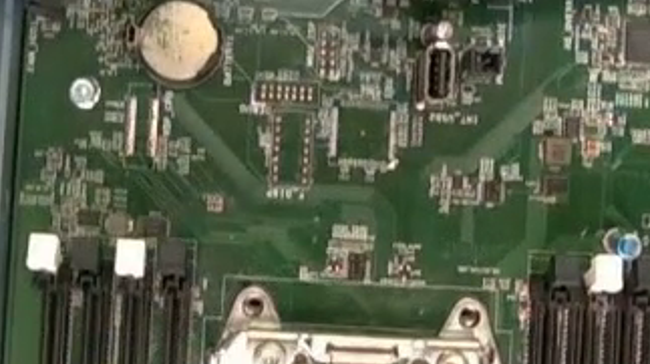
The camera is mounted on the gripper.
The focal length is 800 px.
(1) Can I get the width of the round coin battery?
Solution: around 2.1 cm
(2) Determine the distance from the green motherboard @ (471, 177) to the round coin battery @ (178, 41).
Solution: around 8.4 cm
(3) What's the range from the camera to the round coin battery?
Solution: around 20.1 cm
